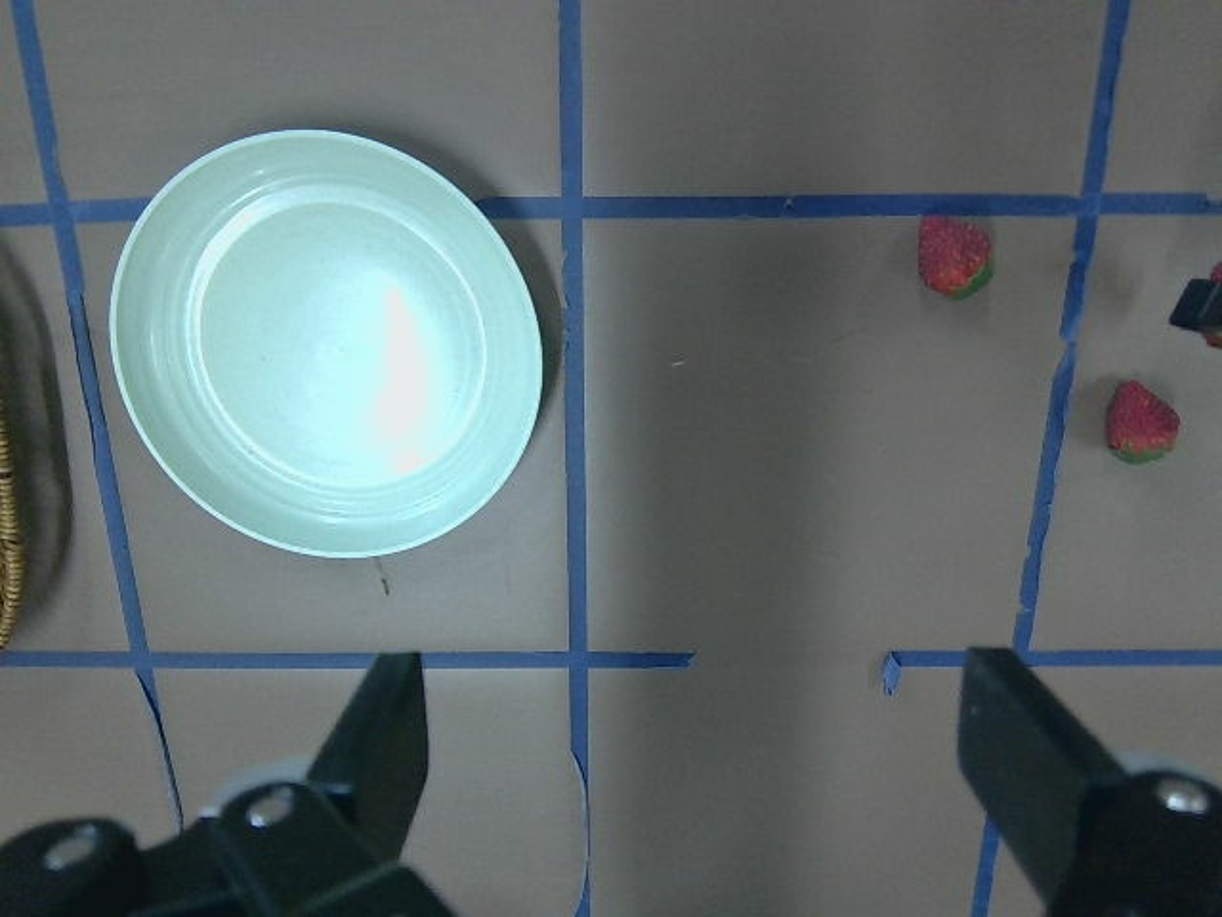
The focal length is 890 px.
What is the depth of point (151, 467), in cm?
44.9
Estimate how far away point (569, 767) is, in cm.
50.3
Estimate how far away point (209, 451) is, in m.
0.432
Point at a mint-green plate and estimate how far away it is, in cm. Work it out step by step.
Location: (329, 363)
Edges: (167, 186), (484, 503)
Span in the image = √((484 - 167)² + (503 - 186)²) = 448 px
True span ≈ 19.7 cm
Depth = focal length × true span / span in the image = 890 × 19.7 / 448 = 39.1 cm
